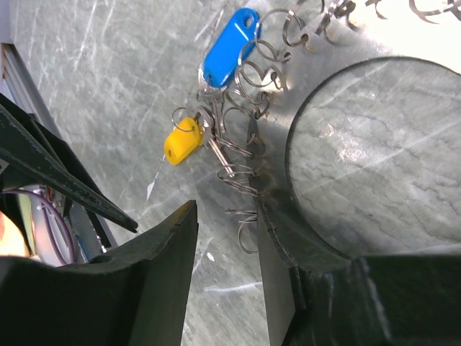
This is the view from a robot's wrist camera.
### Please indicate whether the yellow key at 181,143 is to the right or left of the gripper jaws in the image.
left

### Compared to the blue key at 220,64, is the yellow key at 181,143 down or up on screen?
down

